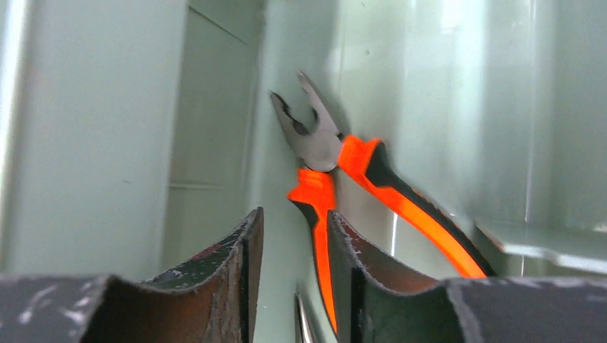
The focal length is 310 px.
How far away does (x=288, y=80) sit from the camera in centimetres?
22.5

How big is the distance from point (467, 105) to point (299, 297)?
157 mm

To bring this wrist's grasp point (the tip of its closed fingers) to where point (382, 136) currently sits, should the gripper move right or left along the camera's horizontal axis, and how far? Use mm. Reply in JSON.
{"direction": "right", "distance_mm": 53}

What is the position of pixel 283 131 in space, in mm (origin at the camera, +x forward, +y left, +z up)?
(209, 14, 28)

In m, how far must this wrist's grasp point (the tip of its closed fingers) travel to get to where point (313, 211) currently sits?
0.034

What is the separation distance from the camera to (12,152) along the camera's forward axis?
6.6 centimetres

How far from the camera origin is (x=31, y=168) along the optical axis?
0.227 ft

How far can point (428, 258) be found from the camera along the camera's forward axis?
0.175m

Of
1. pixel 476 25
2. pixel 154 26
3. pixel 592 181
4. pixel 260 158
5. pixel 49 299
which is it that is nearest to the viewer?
pixel 49 299

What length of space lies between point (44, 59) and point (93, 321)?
0.222 feet

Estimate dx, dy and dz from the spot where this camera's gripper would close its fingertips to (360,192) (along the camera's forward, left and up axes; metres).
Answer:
(0.045, -0.039, 0.009)

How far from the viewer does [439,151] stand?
17.6 centimetres

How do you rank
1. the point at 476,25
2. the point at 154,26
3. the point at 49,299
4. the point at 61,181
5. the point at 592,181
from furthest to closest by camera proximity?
the point at 476,25 → the point at 592,181 → the point at 154,26 → the point at 61,181 → the point at 49,299

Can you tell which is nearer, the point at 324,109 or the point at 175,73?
the point at 175,73

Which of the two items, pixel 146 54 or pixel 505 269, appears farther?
pixel 505 269

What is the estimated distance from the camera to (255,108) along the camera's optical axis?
23.6 centimetres

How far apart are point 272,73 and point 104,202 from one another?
0.574 feet

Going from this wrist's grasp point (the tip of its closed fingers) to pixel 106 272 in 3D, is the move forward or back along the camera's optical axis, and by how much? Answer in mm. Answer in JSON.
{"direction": "back", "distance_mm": 66}

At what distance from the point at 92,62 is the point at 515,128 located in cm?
18.4

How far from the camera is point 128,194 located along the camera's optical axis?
0.088 m

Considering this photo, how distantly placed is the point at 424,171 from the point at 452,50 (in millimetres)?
71

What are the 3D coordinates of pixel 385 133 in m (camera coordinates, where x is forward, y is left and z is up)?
(0.190, -0.050, 0.024)

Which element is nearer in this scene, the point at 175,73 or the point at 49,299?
the point at 49,299

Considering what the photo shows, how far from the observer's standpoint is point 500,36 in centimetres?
16.5

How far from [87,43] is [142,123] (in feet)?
0.081

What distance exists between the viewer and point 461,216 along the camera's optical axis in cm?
16.9

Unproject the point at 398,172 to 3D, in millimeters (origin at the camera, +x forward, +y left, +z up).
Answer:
(185, -57, 1)
